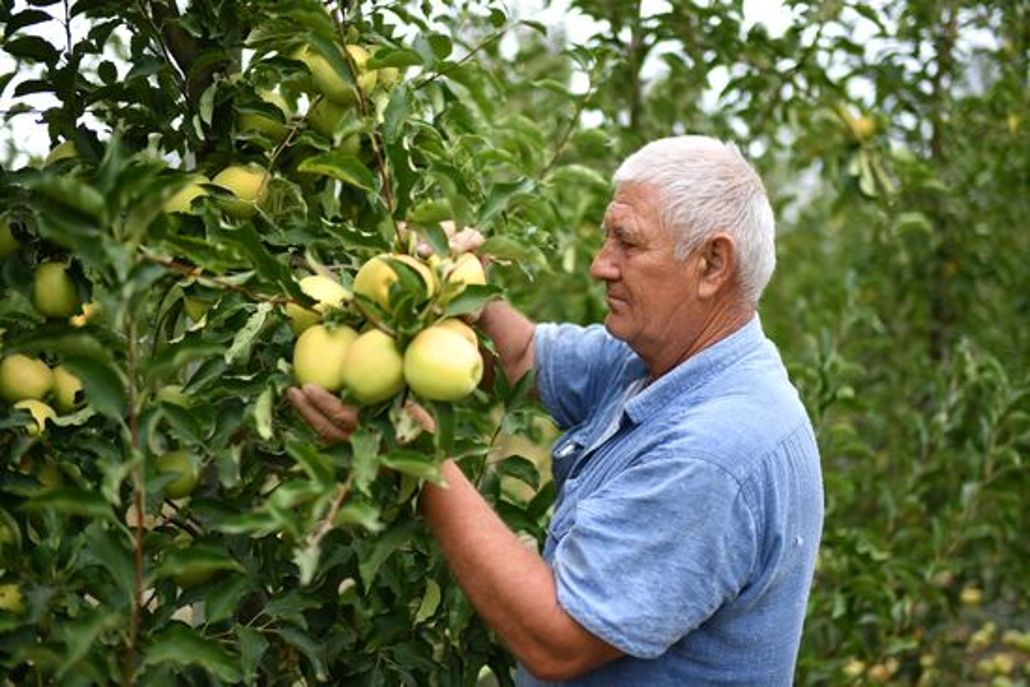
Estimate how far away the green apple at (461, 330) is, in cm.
127.5
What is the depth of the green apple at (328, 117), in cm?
149.0
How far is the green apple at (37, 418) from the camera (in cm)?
130.6
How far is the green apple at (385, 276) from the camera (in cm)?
126.5
